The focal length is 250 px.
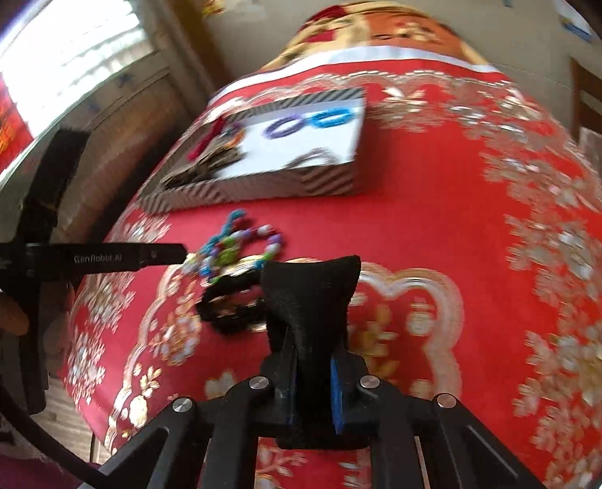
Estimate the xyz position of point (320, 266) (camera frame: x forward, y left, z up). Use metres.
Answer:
(0.127, -0.010, -0.011)

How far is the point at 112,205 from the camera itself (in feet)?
1.670

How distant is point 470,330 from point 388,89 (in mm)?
412

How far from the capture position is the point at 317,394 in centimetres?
8.7

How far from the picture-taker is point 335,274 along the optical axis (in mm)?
121

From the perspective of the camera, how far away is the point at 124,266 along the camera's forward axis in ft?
0.427

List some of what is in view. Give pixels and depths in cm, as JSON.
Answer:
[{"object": "red tablecloth", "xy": [445, 211], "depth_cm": 18.4}]

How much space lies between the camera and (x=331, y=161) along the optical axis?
267 millimetres

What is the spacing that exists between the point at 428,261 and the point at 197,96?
2.992 feet

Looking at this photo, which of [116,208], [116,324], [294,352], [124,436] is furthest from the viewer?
[116,208]

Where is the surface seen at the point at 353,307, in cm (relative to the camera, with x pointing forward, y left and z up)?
(16.1, -3.5, -4.2)

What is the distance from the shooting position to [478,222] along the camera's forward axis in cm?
16.7

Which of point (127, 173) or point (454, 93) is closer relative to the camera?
point (454, 93)

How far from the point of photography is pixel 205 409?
63 millimetres

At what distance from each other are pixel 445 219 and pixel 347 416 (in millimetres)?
174

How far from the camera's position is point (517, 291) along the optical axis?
123mm

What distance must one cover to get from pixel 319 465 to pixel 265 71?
691 mm

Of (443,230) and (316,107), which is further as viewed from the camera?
(316,107)
